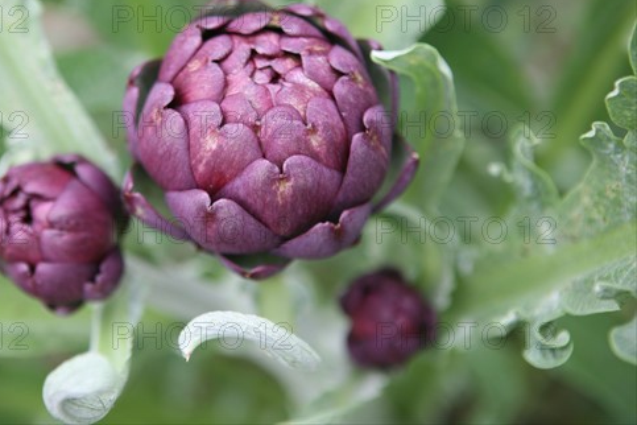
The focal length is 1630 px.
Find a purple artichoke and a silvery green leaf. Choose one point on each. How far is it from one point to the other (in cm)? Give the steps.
Purple artichoke: pixel (264, 135), depth ≈ 50.1 cm
Silvery green leaf: pixel (426, 110), depth ≈ 57.5 cm
Gap across the image ≈ 5.9 cm
Depth gap = 57.5 - 50.1 = 7.4 cm
Distance = √(gap across the image² + depth gap²) = √(5.9² + 7.4²) = 9.5 cm
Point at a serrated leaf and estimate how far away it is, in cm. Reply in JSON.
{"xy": [578, 243], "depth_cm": 57.7}
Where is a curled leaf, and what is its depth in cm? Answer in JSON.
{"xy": [248, 331], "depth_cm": 50.5}
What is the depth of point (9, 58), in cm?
60.0
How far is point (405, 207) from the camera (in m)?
0.598
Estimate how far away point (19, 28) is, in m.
0.592
